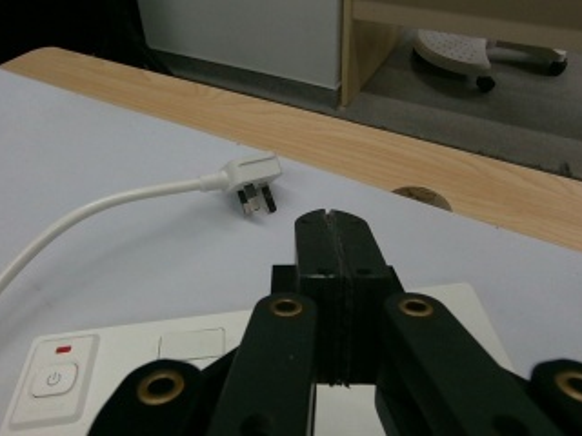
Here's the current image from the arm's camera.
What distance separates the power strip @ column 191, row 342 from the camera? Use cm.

Estimated at 18 cm.

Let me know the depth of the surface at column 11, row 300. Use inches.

9 in.

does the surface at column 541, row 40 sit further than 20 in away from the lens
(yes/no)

yes

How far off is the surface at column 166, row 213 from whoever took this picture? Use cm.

Its depth is about 27 cm.

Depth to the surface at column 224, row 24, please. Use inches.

60 in.

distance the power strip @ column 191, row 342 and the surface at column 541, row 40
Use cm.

roughly 132 cm

